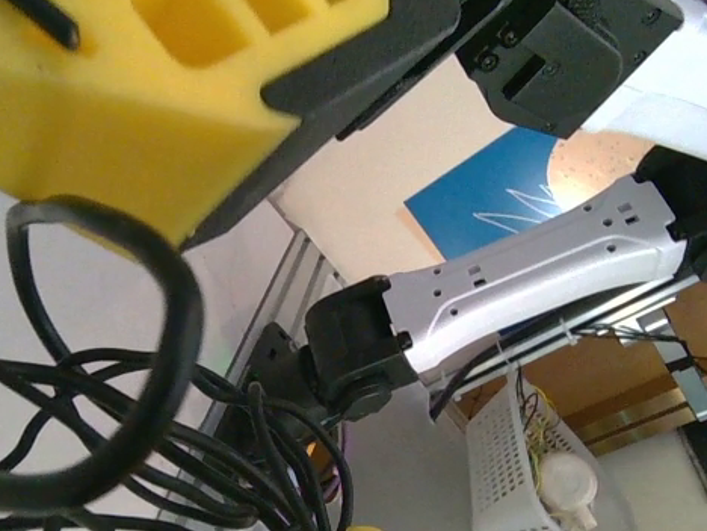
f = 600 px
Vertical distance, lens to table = 0.30 metres
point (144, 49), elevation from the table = 0.27 metres
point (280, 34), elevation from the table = 0.28 metres
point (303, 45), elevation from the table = 0.28 metres
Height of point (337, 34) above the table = 0.28 metres
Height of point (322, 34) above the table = 0.28 metres
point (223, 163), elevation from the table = 0.27 metres
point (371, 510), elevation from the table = 0.00 metres
